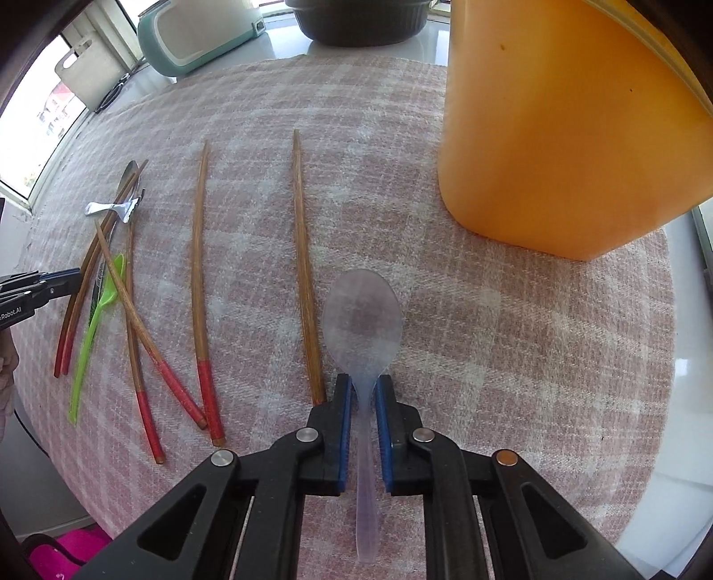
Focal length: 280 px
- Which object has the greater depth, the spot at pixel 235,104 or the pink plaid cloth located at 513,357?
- The spot at pixel 235,104
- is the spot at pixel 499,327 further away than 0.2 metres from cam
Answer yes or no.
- No
